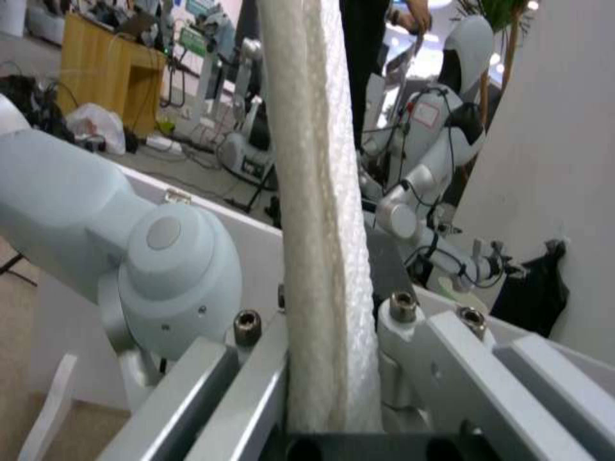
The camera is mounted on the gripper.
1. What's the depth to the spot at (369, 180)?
Estimated at 58.3 in.
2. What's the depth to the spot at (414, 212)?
Estimated at 40.5 in.
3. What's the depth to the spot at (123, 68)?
Estimated at 70.0 in.
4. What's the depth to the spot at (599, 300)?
Estimated at 48.4 in.
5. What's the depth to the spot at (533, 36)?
Estimated at 73.0 in.
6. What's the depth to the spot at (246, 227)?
Estimated at 24.5 in.
